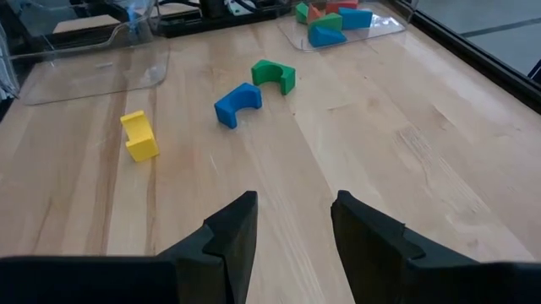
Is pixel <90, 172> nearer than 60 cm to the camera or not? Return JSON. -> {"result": true}
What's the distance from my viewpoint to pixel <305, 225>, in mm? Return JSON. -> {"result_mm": 271}
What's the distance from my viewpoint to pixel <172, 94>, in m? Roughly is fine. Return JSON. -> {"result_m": 0.43}
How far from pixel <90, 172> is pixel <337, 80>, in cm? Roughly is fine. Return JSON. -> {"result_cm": 36}
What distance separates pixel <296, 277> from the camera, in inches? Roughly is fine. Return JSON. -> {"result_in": 9}
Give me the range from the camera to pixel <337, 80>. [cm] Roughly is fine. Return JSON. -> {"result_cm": 42}
